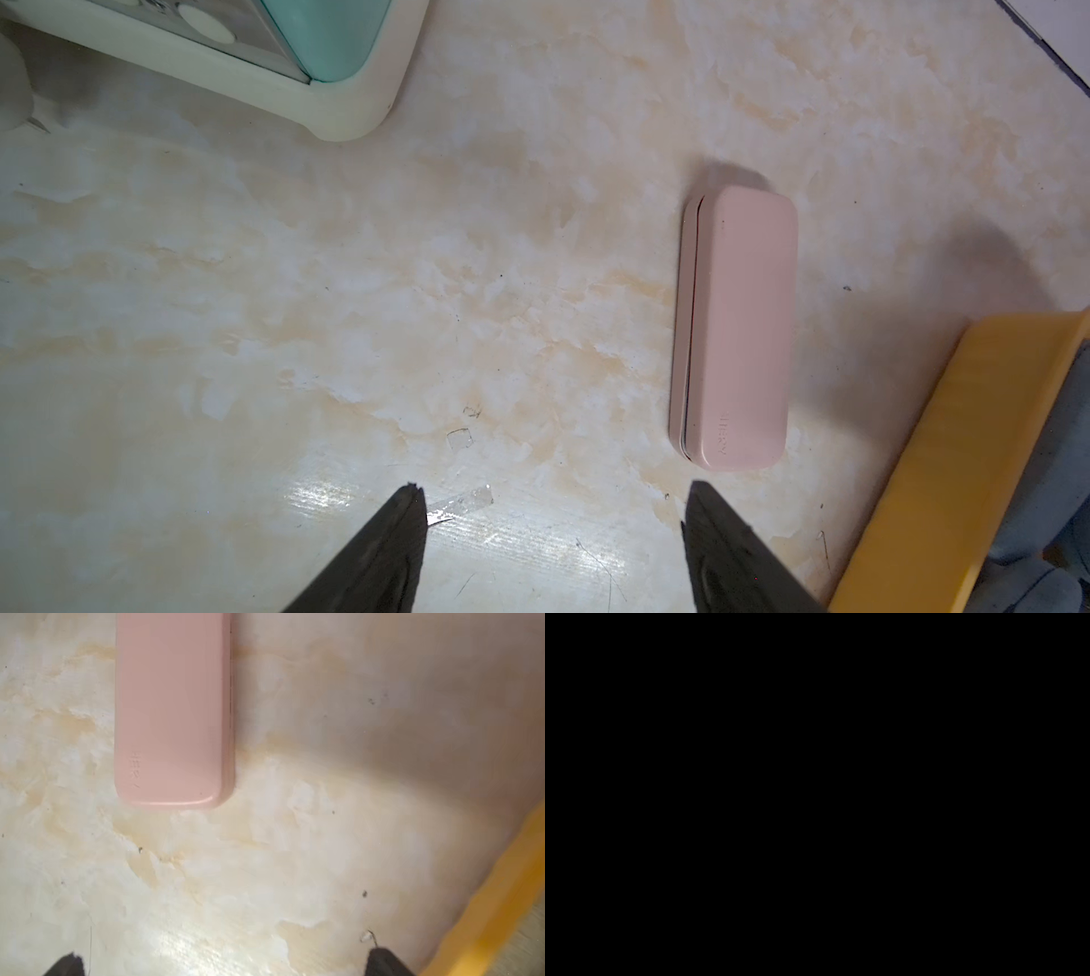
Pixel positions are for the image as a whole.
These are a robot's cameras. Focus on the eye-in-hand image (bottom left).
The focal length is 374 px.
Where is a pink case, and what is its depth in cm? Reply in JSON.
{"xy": [174, 661], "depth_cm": 21.7}
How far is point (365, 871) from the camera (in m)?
0.207
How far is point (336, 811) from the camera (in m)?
0.214
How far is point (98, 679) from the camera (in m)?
0.268
